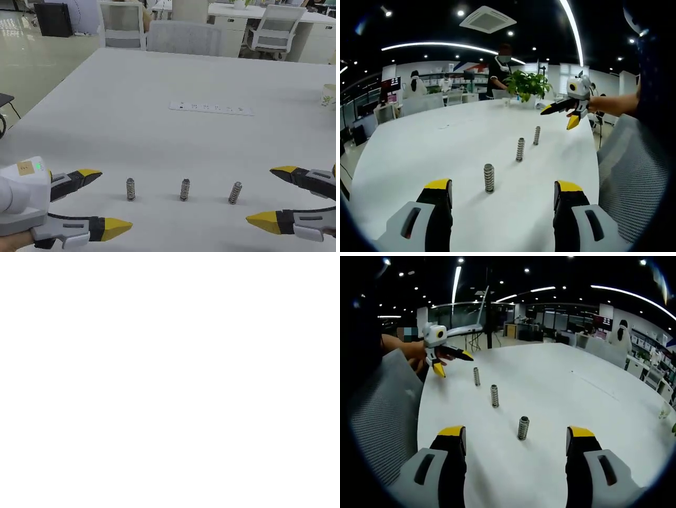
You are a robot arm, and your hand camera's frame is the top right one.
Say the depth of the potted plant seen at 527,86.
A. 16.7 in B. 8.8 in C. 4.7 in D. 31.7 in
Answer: D
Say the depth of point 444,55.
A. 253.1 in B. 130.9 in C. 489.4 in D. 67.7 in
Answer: B
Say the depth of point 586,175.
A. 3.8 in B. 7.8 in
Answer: B
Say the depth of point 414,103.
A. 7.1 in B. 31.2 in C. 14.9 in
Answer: B
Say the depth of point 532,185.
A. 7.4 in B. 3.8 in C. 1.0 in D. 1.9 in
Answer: A
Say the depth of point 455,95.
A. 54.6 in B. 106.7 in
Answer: B
